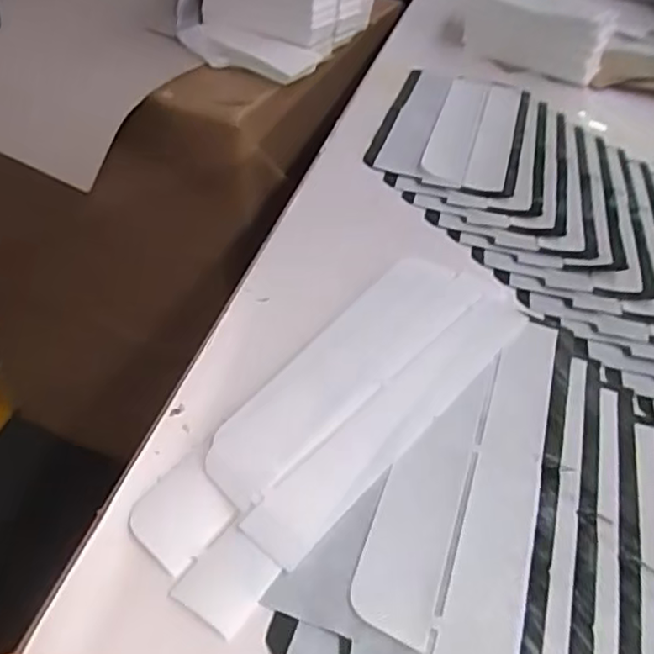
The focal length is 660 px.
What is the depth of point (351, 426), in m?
0.348
